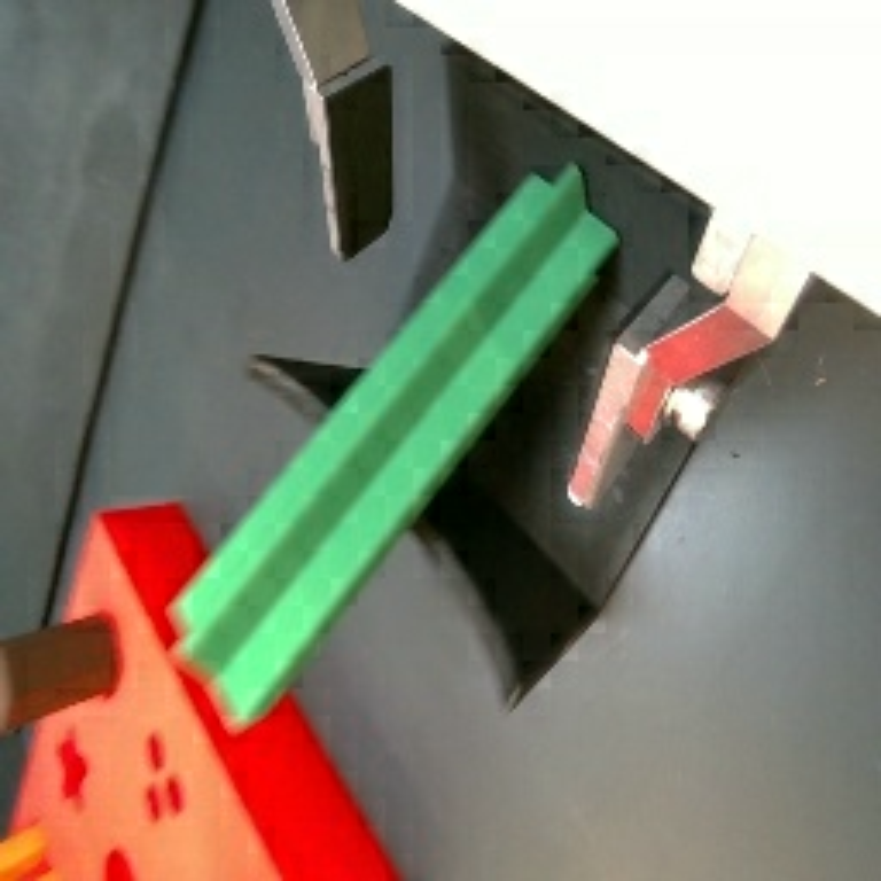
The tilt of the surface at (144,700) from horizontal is 1 degree.
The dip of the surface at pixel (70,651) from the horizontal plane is 90 degrees.
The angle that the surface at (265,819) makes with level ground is 89 degrees.
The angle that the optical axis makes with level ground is 58 degrees.
